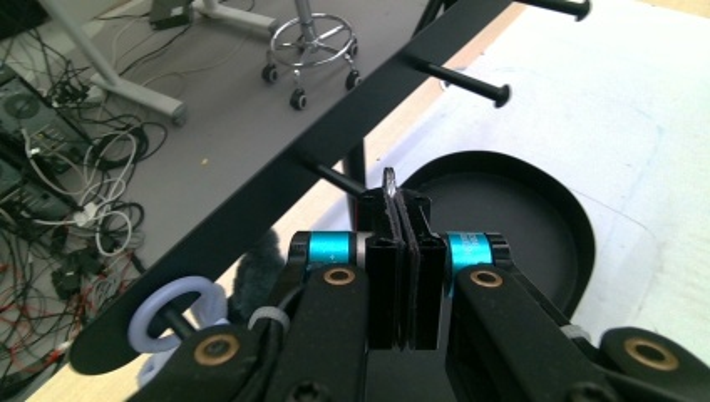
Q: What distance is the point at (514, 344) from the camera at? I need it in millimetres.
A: 54 millimetres
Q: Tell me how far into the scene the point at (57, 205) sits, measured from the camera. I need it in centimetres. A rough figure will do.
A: 114 centimetres
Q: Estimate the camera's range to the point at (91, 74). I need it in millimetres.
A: 1558 millimetres
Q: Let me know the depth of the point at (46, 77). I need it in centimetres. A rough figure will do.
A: 161 centimetres
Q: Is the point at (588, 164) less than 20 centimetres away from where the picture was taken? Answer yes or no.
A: no
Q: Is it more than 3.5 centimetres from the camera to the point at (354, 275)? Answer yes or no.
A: yes
